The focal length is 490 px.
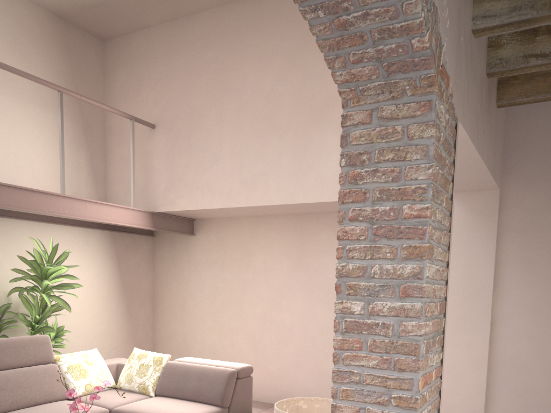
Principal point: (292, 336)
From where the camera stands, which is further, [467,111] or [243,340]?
[243,340]

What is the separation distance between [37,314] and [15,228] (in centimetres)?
112

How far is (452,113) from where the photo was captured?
213 cm

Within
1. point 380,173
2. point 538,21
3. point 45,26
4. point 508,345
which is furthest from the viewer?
point 45,26

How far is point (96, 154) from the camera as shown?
5828 millimetres

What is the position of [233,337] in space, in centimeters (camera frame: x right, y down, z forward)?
(-73, 2, 610)

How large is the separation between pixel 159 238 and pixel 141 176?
102cm

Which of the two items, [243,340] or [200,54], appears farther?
[243,340]

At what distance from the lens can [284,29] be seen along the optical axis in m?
4.67

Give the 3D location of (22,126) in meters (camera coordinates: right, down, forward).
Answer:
(-2.77, -2.16, 5.02)

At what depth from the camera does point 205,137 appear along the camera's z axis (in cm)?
522

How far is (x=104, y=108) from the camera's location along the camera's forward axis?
493 centimetres

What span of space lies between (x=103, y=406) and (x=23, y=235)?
7.13ft

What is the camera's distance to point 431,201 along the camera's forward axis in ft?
6.41

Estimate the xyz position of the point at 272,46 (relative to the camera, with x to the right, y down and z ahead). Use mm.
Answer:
(-195, -2828, 4749)

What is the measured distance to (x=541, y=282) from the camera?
382 cm

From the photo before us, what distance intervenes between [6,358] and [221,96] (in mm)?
3307

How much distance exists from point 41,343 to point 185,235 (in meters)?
2.59

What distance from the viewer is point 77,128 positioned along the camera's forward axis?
5.57 m

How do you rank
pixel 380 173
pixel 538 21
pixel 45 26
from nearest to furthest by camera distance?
pixel 380 173
pixel 538 21
pixel 45 26

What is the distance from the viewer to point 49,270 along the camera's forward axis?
453 centimetres

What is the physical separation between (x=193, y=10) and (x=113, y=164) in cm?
192

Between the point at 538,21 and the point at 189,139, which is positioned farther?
the point at 189,139
